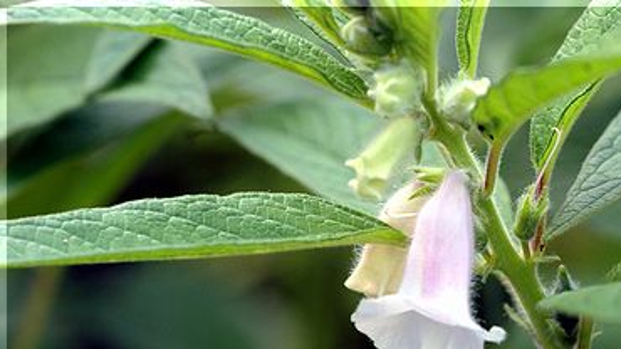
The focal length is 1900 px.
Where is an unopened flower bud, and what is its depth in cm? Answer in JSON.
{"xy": [388, 257], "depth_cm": 26.7}
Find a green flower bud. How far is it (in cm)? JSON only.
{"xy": [385, 158], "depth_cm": 25.0}
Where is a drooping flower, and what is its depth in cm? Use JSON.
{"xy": [433, 301], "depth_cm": 24.9}
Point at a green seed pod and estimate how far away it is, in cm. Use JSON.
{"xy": [529, 213], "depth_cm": 26.4}
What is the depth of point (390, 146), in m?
0.25
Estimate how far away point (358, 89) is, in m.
0.27
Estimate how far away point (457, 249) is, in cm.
25.3
